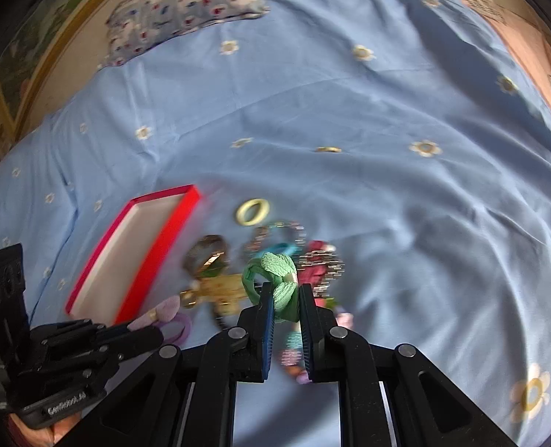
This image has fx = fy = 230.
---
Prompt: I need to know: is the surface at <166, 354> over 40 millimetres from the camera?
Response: Yep

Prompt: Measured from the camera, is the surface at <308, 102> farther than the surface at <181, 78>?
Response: Nope

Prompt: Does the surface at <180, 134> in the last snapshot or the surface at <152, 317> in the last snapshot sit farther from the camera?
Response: surface at <180, 134> in the last snapshot

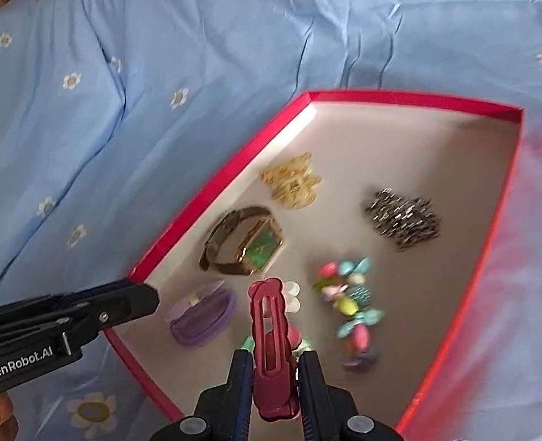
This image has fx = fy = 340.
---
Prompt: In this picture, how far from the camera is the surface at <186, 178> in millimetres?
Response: 339

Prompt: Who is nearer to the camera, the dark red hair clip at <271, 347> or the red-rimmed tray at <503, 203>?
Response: dark red hair clip

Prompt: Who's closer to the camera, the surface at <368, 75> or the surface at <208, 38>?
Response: surface at <368, 75>

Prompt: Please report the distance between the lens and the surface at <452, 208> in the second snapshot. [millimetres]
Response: 191

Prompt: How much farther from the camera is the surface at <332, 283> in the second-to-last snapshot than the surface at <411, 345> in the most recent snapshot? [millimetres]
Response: 30

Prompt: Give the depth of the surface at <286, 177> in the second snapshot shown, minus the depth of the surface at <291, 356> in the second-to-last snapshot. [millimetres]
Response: 107

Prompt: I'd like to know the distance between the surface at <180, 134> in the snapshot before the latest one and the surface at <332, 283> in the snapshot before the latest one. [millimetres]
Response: 540

